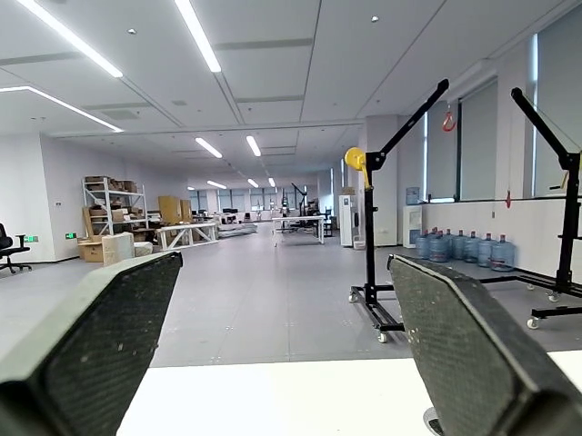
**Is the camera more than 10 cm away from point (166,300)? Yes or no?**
No

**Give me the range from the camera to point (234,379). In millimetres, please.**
It's about 387 mm away.

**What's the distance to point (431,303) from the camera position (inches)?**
2.8 in.

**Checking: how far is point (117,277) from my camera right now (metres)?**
0.064 m, roughly.

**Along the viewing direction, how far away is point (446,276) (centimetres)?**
6.7 cm from the camera.

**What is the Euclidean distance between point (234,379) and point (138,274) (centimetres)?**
Close to 37.0 cm.

